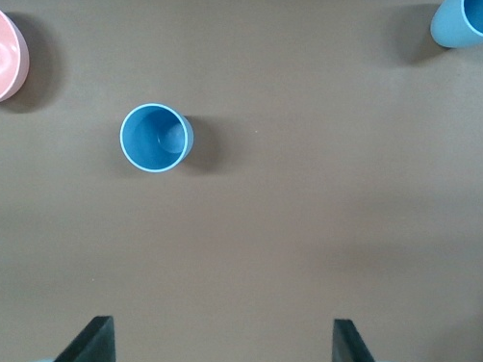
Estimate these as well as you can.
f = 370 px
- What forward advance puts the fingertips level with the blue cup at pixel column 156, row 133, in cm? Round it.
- 37 centimetres
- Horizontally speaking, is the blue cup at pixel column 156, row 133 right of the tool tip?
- No
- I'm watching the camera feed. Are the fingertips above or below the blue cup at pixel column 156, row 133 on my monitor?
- Below
